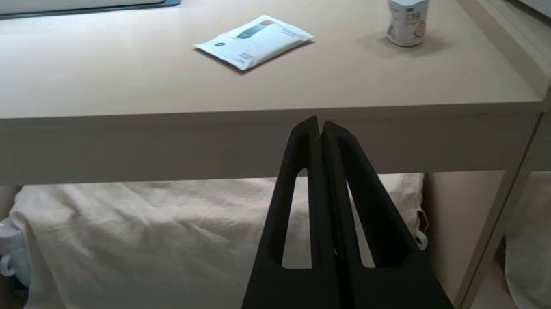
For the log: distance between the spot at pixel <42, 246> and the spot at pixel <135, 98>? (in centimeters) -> About 44.9 cm apart.
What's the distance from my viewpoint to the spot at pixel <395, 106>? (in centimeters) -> Somewhere near 46.0 cm.
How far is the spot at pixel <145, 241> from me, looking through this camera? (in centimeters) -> 78.4 cm from the camera.
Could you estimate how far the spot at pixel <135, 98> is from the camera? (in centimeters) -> Its depth is about 48.7 cm.
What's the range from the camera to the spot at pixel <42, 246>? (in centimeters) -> I'd estimate 78.3 cm.
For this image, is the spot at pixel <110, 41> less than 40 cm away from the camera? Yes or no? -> No.
